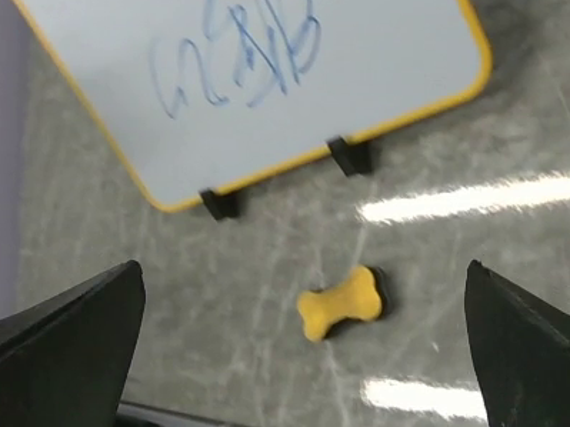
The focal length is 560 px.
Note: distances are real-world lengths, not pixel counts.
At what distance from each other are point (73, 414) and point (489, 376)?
0.089 meters

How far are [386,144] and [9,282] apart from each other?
679mm

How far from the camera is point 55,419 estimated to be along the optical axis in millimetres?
105

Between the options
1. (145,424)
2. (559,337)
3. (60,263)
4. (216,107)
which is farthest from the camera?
(60,263)

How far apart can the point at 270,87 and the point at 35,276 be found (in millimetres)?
547

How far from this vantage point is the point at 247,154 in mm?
451

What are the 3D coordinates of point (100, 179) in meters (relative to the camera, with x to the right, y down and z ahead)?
(-0.223, -0.042, 0.695)

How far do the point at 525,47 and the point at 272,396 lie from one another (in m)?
0.326

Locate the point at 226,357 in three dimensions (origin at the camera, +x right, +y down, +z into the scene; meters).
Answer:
(-0.052, 0.129, 0.508)

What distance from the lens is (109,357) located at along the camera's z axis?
0.427ft

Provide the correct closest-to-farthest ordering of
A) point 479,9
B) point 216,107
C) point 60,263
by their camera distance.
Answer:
point 479,9 < point 216,107 < point 60,263

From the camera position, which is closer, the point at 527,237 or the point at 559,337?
the point at 559,337

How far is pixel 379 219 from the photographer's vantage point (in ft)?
1.329

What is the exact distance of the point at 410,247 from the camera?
38.5cm

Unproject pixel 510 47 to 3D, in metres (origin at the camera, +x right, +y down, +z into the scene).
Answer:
(0.143, -0.105, 0.345)

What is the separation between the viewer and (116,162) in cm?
67.1

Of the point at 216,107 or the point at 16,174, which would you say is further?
the point at 16,174

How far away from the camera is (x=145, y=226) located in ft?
2.024

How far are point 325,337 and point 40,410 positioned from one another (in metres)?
0.344

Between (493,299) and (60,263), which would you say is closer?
(493,299)

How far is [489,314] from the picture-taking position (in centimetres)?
12.6

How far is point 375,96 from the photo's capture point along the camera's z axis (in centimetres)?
36.7

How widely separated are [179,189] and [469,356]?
29.2 centimetres
